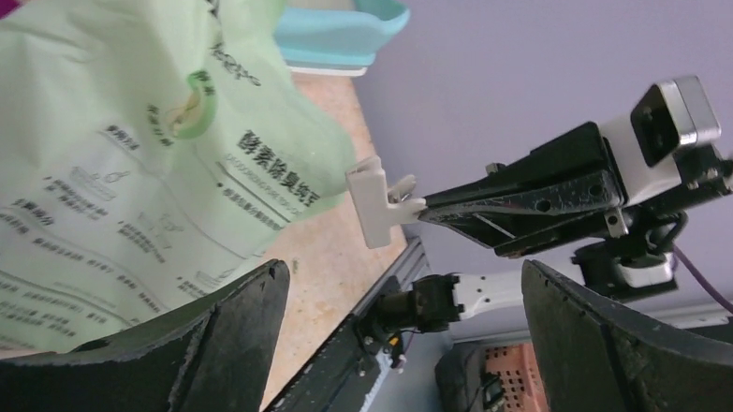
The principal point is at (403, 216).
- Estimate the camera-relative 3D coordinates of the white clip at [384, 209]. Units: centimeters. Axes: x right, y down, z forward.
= (-1.2, -0.4, 25.0)
